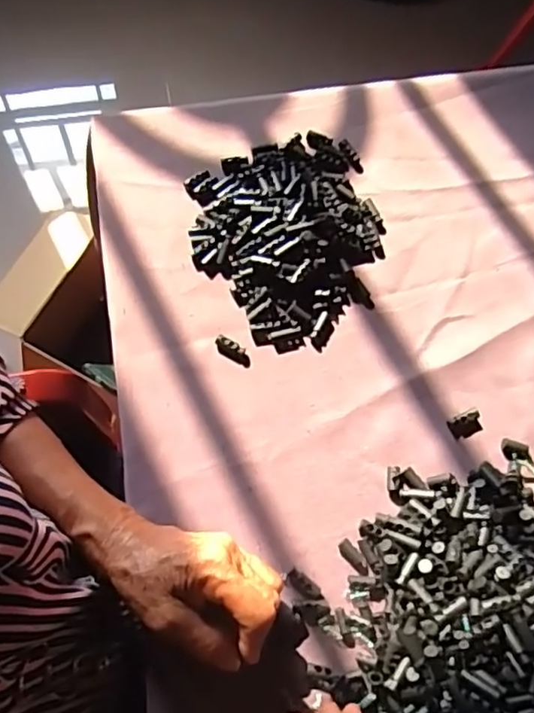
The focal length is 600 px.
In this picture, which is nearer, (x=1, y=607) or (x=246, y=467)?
(x=1, y=607)

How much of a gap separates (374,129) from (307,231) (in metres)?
0.146

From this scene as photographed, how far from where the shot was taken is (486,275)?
51.9 cm

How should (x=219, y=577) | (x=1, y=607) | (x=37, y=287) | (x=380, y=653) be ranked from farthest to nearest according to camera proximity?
(x=37, y=287) → (x=380, y=653) → (x=219, y=577) → (x=1, y=607)

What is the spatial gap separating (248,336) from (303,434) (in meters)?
0.090

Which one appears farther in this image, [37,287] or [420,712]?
[37,287]

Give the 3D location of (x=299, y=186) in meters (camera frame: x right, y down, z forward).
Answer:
(0.027, -0.146, 0.518)

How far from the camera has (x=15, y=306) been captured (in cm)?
84.5

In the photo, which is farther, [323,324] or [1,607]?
[323,324]

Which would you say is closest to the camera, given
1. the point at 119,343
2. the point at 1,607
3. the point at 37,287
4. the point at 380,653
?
the point at 1,607

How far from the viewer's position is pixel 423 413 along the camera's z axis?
18.58 inches

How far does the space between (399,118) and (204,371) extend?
0.307 meters

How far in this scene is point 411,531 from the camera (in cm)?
42.4

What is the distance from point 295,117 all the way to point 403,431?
0.309m

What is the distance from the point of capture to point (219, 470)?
17.59 inches

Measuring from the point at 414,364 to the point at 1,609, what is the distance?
33.9 cm

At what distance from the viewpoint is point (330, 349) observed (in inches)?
19.21

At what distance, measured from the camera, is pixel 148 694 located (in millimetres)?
388

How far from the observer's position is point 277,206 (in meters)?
0.502

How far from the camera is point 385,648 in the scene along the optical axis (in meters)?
0.408

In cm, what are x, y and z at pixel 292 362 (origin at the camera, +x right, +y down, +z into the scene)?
(1.9, 0.4, 48.2)

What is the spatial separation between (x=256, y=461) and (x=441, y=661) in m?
0.176

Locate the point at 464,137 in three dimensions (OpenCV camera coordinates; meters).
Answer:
(0.184, -0.205, 0.575)
